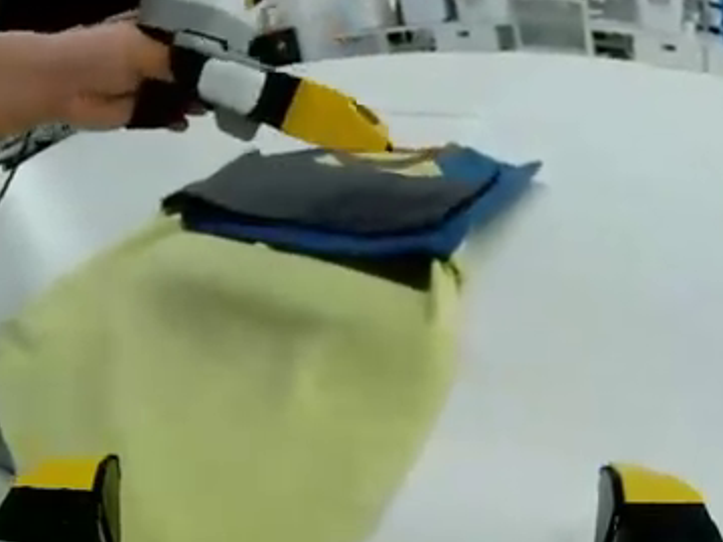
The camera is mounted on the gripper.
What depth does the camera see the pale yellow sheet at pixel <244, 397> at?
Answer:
Estimated at 7.3 inches.
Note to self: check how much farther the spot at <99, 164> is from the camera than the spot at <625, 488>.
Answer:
Roughly 24.5 inches farther from the camera.
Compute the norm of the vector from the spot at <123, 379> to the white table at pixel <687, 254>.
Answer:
Close to 13.0 inches.
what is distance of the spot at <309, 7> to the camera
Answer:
About 107.7 inches.
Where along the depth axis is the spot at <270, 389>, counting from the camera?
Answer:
Close to 7.4 inches.
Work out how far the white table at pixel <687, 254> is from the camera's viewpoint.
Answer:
Maybe 7.8 inches.
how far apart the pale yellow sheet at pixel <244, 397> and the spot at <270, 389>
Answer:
Looks like 0.5 inches.
